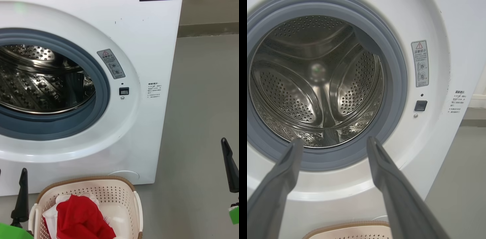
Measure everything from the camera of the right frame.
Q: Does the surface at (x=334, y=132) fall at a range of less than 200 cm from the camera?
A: Yep.
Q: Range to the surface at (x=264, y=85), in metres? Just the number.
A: 0.581
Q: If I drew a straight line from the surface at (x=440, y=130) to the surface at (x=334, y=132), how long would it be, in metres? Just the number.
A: 0.412
